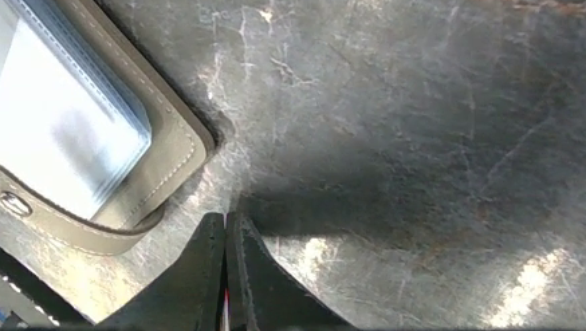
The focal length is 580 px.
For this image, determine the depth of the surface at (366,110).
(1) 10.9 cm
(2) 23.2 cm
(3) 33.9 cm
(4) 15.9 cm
(1)
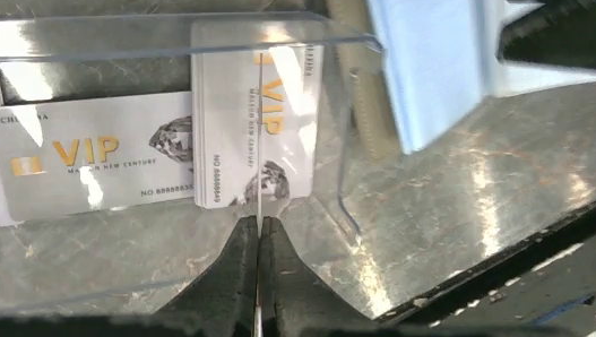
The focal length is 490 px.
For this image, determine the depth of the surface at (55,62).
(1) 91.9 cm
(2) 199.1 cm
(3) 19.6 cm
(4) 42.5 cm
(3)
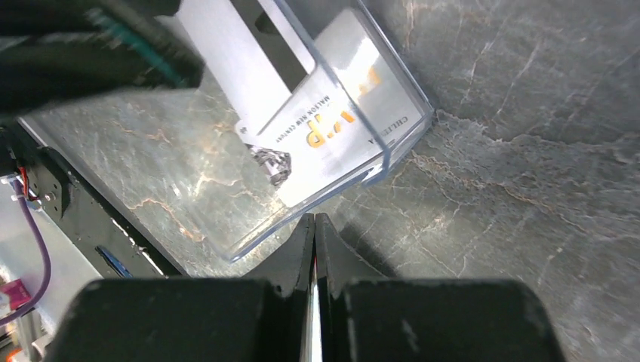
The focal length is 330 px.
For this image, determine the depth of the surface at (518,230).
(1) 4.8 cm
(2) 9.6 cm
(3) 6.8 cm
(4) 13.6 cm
(4)
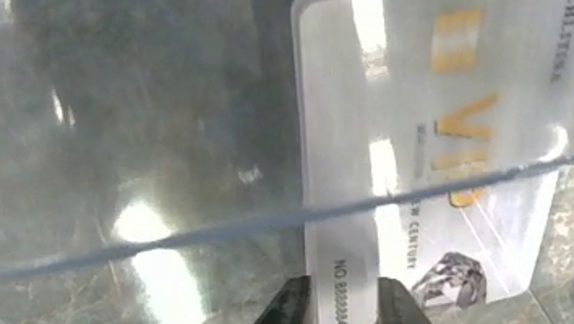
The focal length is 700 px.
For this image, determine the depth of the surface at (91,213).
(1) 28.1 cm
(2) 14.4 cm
(2)
